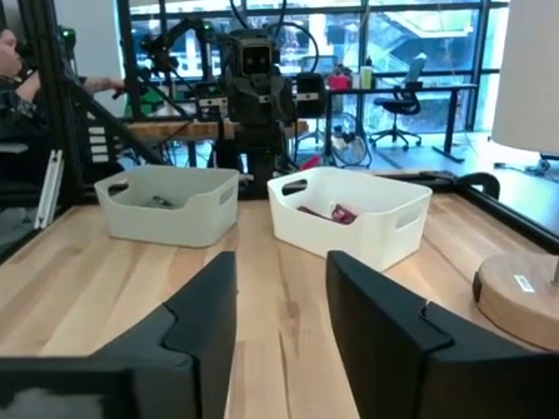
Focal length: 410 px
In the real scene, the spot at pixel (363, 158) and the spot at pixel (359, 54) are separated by 1.2 meters, point to point.
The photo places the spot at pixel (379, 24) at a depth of 4.2 meters.
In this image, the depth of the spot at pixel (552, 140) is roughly 0.3 meters.
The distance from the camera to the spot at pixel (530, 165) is 4.0 meters.
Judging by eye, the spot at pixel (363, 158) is 3.9 meters from the camera.
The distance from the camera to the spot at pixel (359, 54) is 4.3 meters.
